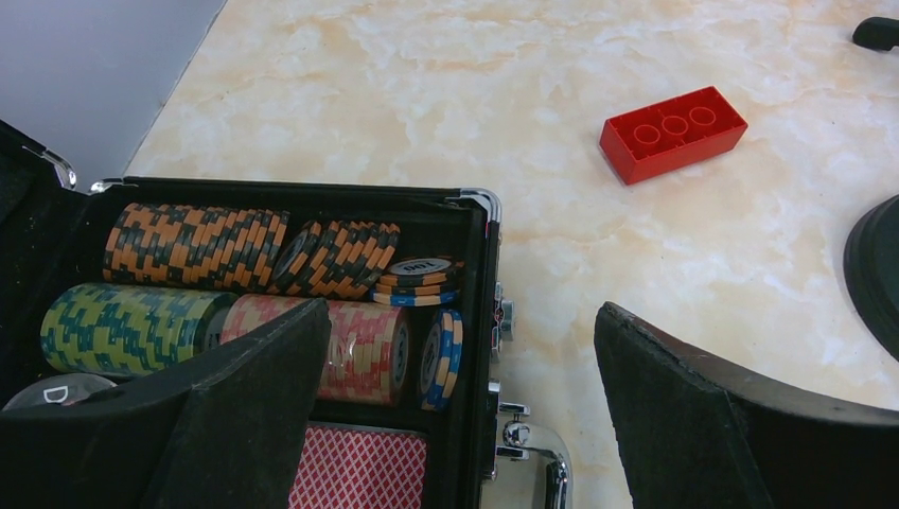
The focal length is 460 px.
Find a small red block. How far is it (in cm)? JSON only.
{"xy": [685, 129], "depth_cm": 23.5}
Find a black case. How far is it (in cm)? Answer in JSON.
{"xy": [57, 220], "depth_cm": 21.3}
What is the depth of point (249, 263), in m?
0.20
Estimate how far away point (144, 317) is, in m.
0.18
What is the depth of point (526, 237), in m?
0.24
